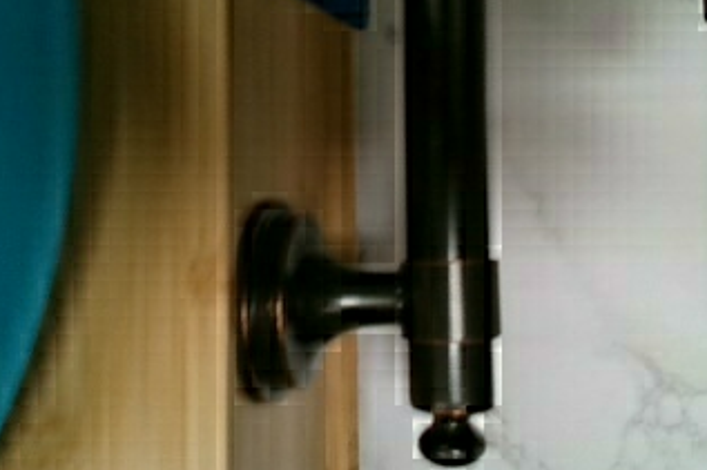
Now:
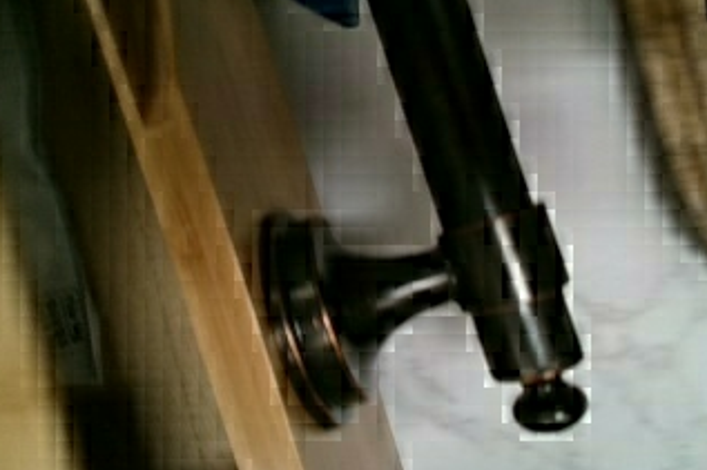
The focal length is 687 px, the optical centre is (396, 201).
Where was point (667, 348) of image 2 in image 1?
out of view
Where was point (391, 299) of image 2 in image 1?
moved
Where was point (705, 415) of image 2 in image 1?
out of view
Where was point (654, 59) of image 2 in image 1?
out of view
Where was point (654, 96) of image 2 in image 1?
out of view
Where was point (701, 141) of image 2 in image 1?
out of view
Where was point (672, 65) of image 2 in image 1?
out of view
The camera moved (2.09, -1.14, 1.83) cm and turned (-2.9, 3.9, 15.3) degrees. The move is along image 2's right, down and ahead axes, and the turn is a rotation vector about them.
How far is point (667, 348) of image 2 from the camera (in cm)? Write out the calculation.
In image 1: out of view, so can't triangulate
Estimated depth ≈ 23.1 cm
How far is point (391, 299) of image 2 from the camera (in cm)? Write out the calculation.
In image 1: it moved, so can't triangulate
Estimated depth ≈ 15.0 cm
